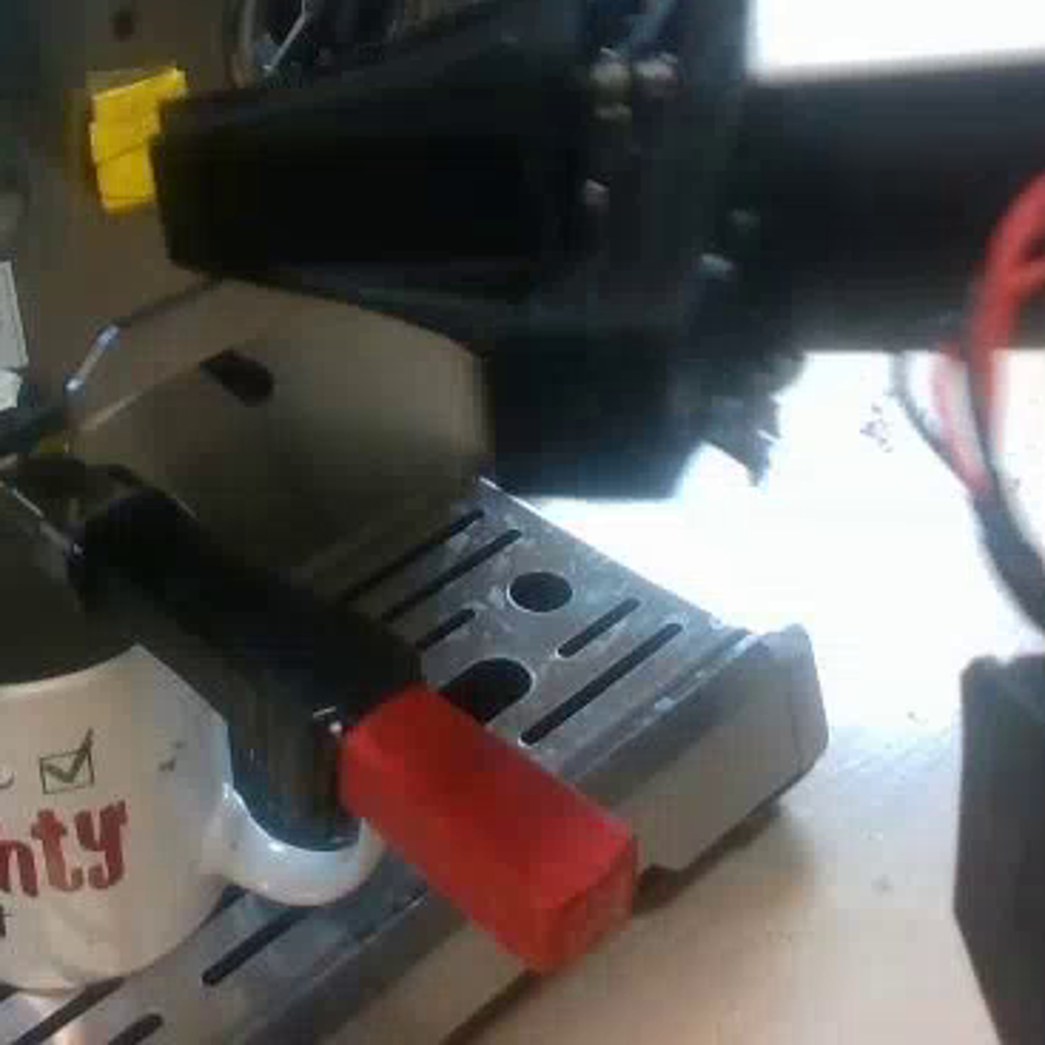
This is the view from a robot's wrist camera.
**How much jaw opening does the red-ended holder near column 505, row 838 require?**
Edge to edge, the red-ended holder near column 505, row 838 spans 2.4 centimeters.

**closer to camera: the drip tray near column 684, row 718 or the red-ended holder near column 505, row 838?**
In the comparison between the drip tray near column 684, row 718 and the red-ended holder near column 505, row 838, the closer to the camera is the red-ended holder.

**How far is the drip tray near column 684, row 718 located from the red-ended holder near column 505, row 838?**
The estimated distance from the red-ended holder near column 505, row 838 to the drip tray near column 684, row 718 is 22.7 centimeters.

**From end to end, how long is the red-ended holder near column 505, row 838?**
In the real world, the longest dimension of the red-ended holder near column 505, row 838 is about 4.9 centimeters.

